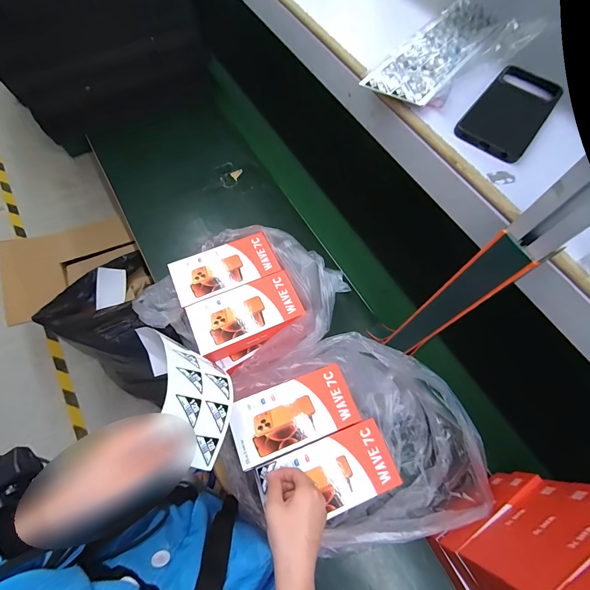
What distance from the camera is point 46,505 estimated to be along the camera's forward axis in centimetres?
28.3

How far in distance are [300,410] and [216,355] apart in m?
0.16

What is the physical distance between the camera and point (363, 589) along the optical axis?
52.7cm

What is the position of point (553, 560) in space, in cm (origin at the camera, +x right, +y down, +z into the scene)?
(28.0, 28.9, 34.6)

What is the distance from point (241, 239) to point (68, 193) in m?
1.77

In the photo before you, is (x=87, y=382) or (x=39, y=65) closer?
(x=39, y=65)

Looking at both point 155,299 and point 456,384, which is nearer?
point 155,299

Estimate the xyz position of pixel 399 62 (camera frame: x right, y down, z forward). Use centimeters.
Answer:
(13.8, -30.7, 42.0)

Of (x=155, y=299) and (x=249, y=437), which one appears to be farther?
(x=155, y=299)

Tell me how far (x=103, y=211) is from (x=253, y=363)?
5.663ft

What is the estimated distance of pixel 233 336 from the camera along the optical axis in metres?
0.51

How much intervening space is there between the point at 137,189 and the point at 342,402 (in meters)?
0.78

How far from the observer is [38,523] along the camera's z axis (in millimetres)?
275

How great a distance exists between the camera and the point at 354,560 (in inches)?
21.20

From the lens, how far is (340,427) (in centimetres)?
46.3

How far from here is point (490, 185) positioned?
1.129ft

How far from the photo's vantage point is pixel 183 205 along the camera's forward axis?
2.861 feet

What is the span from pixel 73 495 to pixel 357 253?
0.75 meters

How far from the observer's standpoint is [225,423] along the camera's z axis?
38.1 cm

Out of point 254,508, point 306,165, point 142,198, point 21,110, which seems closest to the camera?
point 254,508

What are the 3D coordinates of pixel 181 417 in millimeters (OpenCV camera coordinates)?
(-123, 133, 345)

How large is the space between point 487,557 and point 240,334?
17.69 inches

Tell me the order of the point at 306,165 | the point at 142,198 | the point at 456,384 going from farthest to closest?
the point at 306,165 → the point at 142,198 → the point at 456,384
